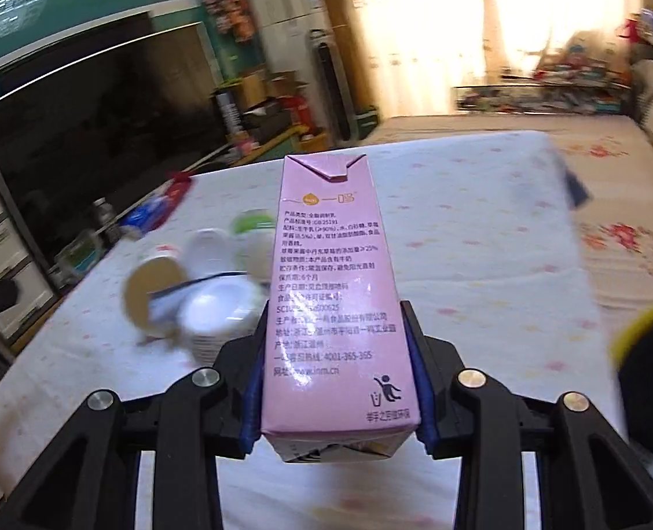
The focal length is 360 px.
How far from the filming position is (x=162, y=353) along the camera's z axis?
11.54 inches

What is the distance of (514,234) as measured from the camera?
0.939 feet

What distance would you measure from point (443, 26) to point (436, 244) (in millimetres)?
2665

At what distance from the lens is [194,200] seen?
0.555m

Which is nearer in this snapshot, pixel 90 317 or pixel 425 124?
pixel 90 317

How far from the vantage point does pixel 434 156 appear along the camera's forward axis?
0.417 meters

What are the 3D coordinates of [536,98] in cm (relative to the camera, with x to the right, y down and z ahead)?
(141.8, -108.0, 189.0)

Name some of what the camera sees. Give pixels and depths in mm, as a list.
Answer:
- pink milk carton [334, 285]: 103 mm

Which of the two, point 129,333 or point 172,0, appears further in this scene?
point 172,0

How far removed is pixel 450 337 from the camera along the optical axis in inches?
9.07

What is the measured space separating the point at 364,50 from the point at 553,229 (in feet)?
9.387

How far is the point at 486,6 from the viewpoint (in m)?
1.887

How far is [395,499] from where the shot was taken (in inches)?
6.17

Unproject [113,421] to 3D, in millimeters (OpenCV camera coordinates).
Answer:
(-46, 35, 62)

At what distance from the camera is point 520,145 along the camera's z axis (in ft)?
1.220

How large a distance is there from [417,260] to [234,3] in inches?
102.08

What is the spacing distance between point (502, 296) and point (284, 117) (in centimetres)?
225.3

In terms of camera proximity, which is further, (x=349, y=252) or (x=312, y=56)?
(x=312, y=56)
